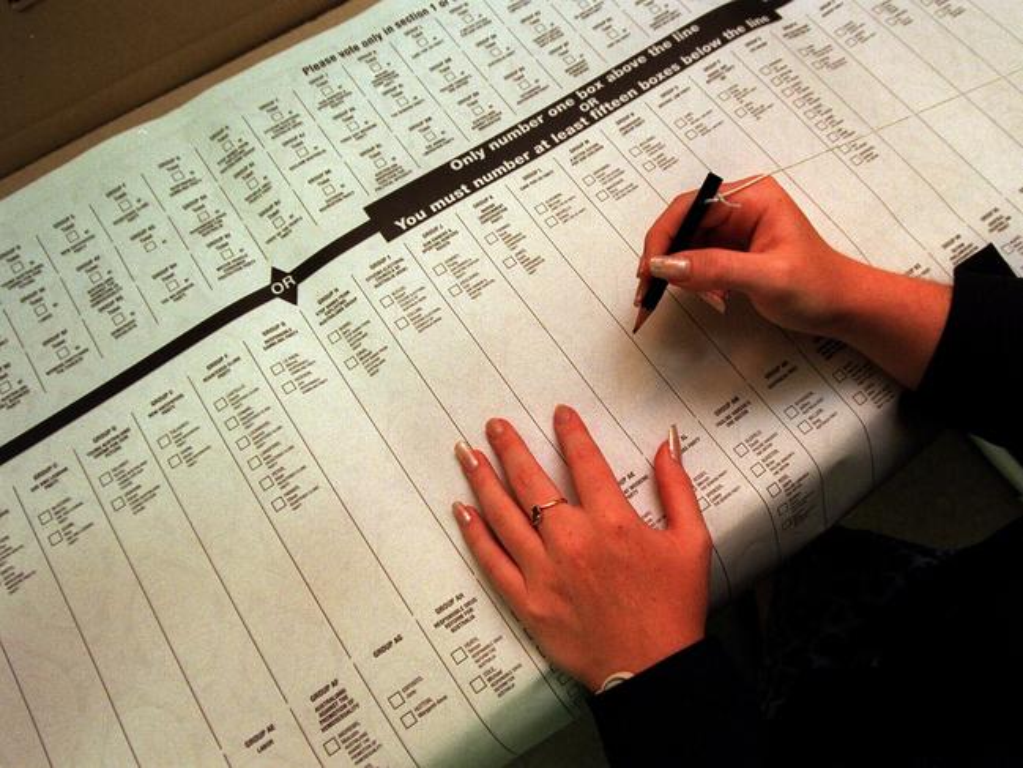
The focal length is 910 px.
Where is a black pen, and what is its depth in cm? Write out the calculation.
Pixel: (678, 245)
Endpoints: (632, 331), (716, 175)
Apparent span = √((716 - 632)² + (331 - 175)²) = 177 px
Physical span ≈ 9.0 cm
Depth = focal length × physical span / apparent span = 910 × 9.0 / 177 = 46.3 cm
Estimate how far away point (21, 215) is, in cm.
51.4
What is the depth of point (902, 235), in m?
0.49
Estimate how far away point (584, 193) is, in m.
0.52
